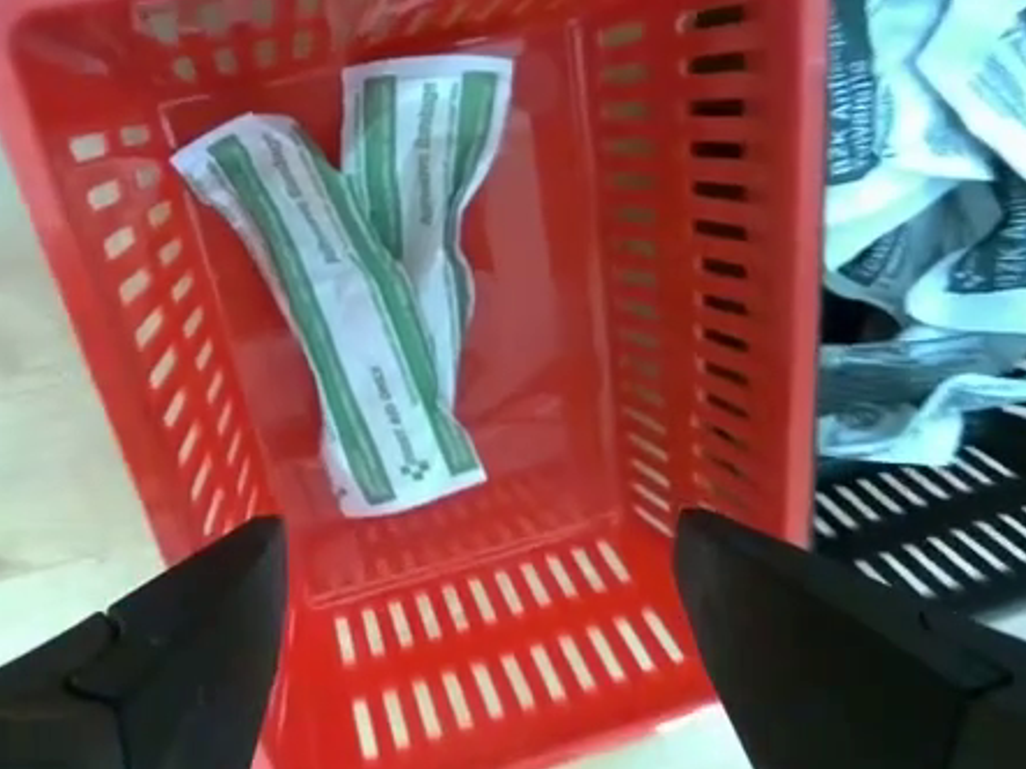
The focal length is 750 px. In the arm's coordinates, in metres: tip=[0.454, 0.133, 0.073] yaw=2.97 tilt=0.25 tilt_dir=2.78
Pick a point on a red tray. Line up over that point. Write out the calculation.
Red tray: pixel (160, 378)
Where the gripper would land: (394, 400)
Error right in the image: about -0.044 m
Error up in the image: about 0.018 m
Image right, in the arm's axes = (cos(yaw), sin(yaw)) = (cos(2.97), sin(2.97)) = (-0.985, 0.171)
Image up, in the arm's axes = (-sin(yaw), cos(yaw)) = (-0.171, -0.985)
Move = error right * image right + error up * image up = -0.044 * (-0.985, 0.171) + 0.018 * (-0.171, -0.985) = (0.040, -0.025) m
Target = tip + move = (0.454, 0.133) + (0.040, -0.025) = (0.494, 0.108) m
Length of the move = sqrt(0.040^2 + (-0.025)^2) = 0.047 m
Already lined up (within 0.02 m)? 0.047 >= 0.02, so no
